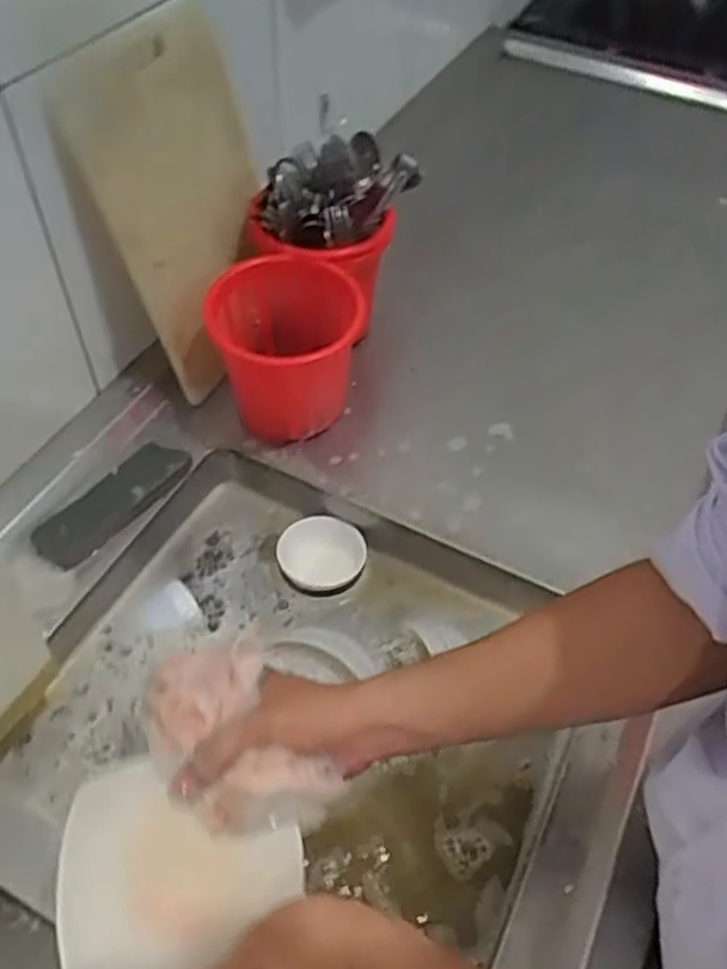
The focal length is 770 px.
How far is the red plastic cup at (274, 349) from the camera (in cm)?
84.4
